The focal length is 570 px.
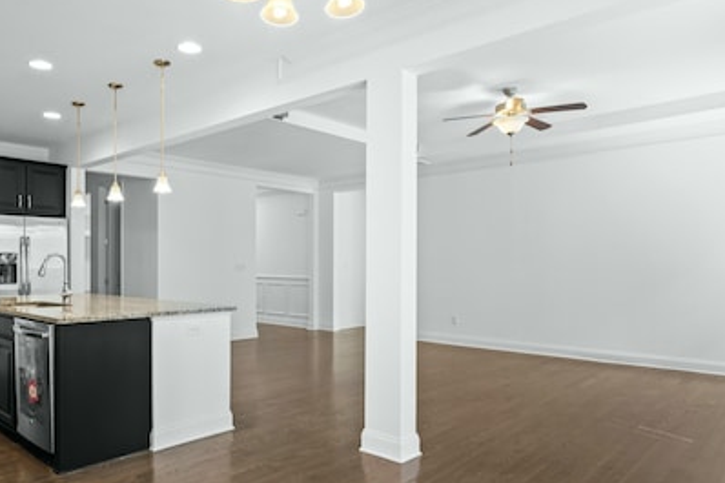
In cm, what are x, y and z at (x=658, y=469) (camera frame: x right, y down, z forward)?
(167, 132, 355)

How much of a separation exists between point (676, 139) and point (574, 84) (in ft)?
6.95

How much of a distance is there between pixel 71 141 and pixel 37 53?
2884 mm

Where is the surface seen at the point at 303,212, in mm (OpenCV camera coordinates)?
(-1094, -512, 10183)

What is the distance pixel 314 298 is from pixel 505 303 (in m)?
3.32

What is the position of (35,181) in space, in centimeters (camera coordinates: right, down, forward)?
(-384, -71, 627)

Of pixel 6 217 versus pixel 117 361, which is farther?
pixel 6 217

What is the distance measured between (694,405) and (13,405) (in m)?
5.25

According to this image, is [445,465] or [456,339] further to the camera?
[456,339]

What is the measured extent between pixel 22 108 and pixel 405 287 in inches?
166

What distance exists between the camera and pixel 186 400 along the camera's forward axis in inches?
142

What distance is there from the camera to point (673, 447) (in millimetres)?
3974

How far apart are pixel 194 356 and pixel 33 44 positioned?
243 cm

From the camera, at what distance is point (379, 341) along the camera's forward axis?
3577 millimetres

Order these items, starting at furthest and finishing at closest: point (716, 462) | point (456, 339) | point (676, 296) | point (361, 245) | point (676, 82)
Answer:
point (361, 245), point (456, 339), point (676, 296), point (676, 82), point (716, 462)

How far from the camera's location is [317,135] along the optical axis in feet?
21.7

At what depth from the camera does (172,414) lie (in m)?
3.51

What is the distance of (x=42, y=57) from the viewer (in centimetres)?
397

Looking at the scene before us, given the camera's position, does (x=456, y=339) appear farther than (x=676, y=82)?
Yes

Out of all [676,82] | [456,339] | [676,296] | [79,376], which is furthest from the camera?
[456,339]

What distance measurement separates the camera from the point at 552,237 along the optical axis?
300 inches

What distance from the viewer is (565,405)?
5.00 meters

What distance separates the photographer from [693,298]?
6.71m
